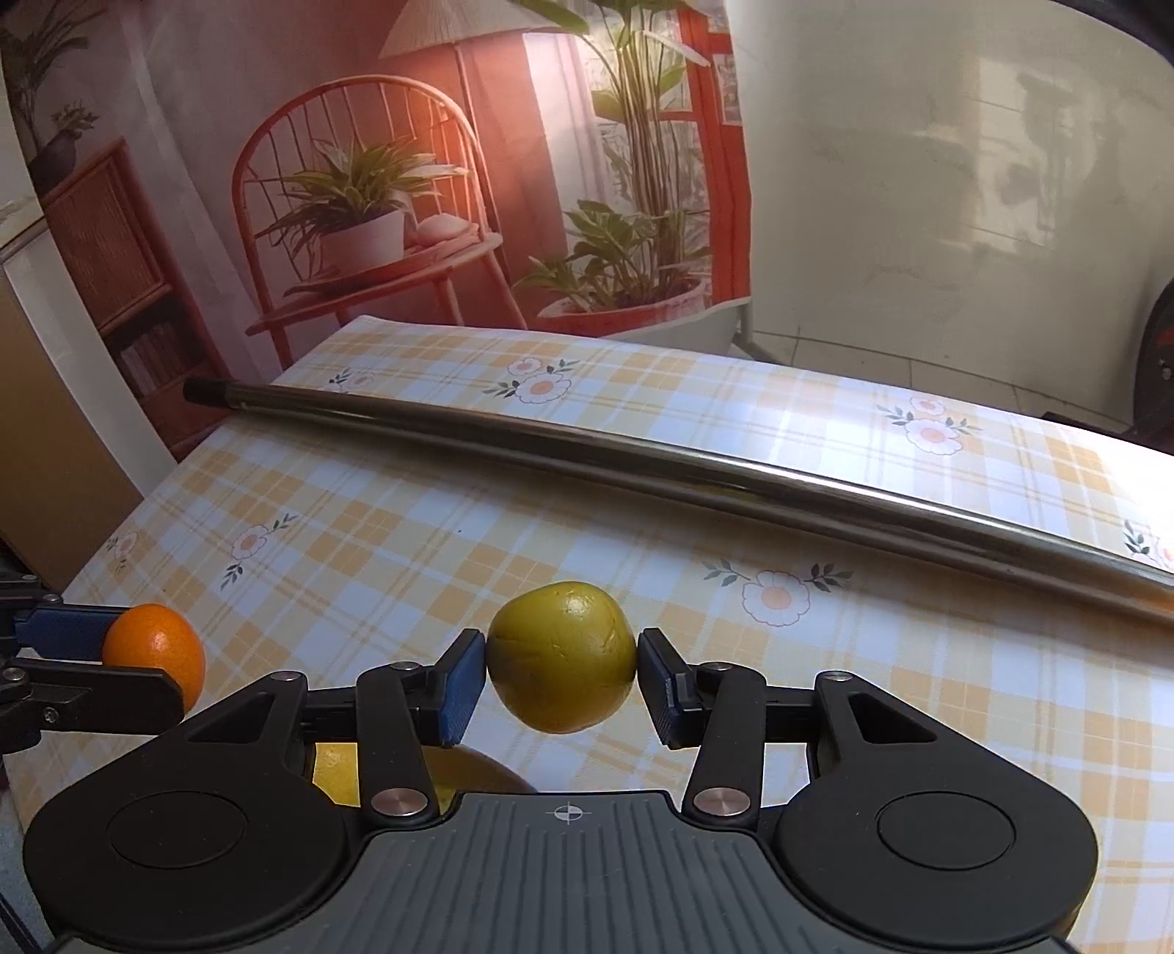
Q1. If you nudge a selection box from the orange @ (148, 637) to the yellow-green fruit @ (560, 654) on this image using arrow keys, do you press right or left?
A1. Right

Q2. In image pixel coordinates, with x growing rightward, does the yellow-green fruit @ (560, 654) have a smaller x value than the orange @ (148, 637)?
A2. No

